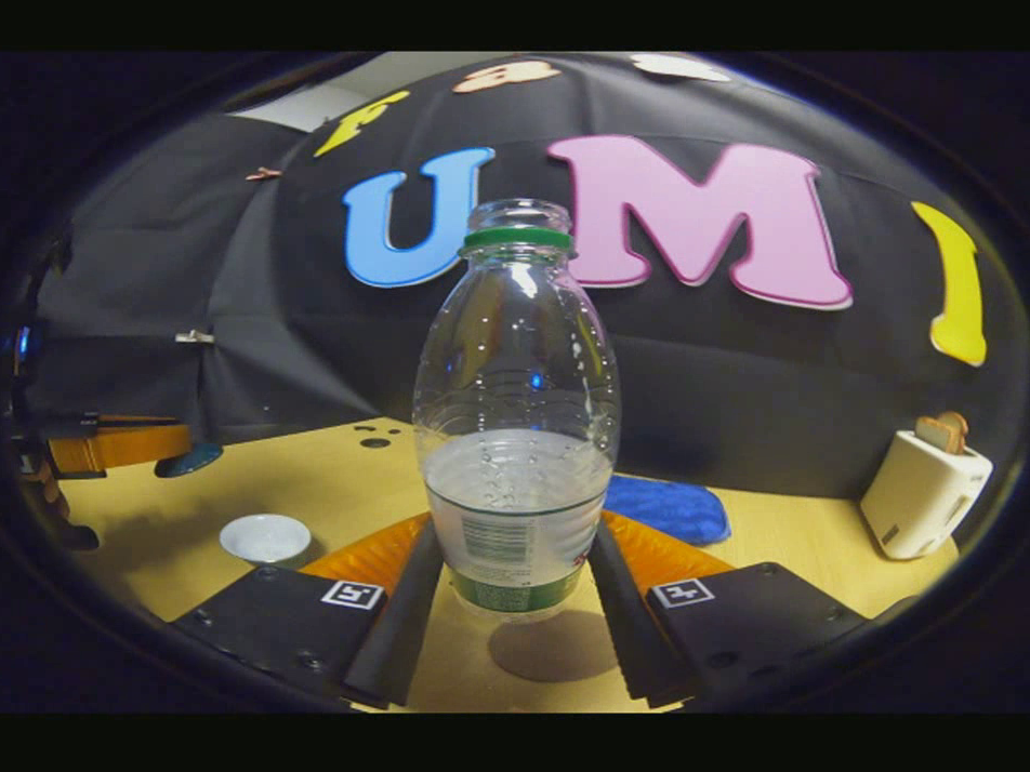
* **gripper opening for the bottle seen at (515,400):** 2.4 inches
